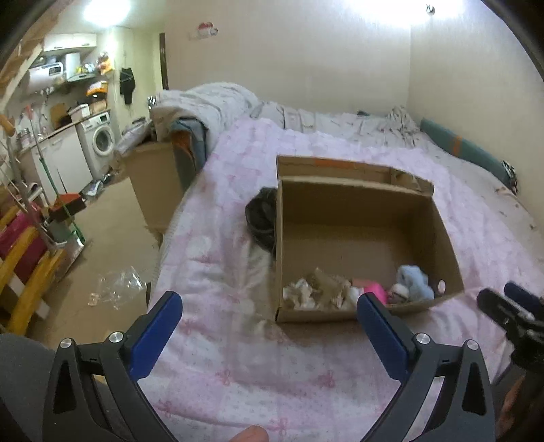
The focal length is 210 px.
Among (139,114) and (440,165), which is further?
(139,114)

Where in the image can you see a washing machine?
(98, 142)

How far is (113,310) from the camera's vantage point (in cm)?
74.0

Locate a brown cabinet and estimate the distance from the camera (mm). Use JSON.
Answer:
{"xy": [153, 183], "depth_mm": 794}

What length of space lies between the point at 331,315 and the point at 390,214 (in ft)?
0.761

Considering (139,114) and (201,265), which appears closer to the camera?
(201,265)

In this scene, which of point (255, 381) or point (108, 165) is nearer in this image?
point (255, 381)

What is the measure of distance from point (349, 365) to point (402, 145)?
4.311 ft

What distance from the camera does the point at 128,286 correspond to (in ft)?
2.805

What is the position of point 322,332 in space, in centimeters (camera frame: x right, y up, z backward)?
(7.1, -13.5, -25.2)

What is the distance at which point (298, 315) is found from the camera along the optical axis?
21.4 centimetres

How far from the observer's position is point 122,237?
1131 millimetres

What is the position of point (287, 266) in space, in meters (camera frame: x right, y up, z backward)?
(0.028, -0.055, -0.329)

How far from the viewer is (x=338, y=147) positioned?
76.3 cm

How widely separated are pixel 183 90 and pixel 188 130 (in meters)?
1.346

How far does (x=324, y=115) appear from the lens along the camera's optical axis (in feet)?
4.058

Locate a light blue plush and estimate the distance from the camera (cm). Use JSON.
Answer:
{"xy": [413, 281], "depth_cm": 23.2}

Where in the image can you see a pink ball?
(373, 290)

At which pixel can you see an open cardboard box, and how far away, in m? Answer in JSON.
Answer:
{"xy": [360, 238], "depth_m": 0.359}

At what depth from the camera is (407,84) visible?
47.00 inches

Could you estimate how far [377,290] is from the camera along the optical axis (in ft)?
0.859

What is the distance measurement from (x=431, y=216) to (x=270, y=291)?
31.0 cm
